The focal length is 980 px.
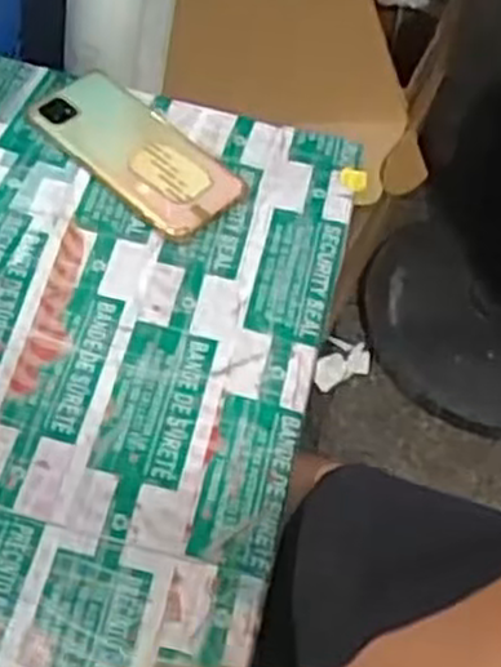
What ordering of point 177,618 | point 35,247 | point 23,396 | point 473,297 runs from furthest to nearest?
point 473,297 → point 35,247 → point 23,396 → point 177,618

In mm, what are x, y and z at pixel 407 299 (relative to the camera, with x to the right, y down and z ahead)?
(240, -53, 1536)

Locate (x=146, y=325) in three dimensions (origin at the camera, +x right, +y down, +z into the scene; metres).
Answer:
(-0.067, -0.005, 0.625)

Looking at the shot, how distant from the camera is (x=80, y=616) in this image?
1.706 ft

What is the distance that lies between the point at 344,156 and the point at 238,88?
71.5 centimetres

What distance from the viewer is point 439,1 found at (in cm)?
141.8

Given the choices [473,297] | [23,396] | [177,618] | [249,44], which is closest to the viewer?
[177,618]

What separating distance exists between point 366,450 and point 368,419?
46mm

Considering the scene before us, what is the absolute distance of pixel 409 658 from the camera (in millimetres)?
376

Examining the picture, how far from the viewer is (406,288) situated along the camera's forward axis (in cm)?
154.4

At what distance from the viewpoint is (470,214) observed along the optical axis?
1534mm

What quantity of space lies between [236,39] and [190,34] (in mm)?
68

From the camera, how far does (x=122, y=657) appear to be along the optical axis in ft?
1.678

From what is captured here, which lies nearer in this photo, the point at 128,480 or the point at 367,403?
the point at 128,480

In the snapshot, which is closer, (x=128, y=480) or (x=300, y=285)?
(x=128, y=480)

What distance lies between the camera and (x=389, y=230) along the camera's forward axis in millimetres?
1615

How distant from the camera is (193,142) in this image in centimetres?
72.5

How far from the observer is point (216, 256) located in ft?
2.196

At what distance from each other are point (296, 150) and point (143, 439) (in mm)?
269

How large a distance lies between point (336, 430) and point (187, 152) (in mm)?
800

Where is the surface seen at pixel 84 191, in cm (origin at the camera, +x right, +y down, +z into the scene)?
(-11.7, -10.1, 68.2)

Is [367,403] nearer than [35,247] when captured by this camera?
No

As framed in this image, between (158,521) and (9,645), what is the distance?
104mm
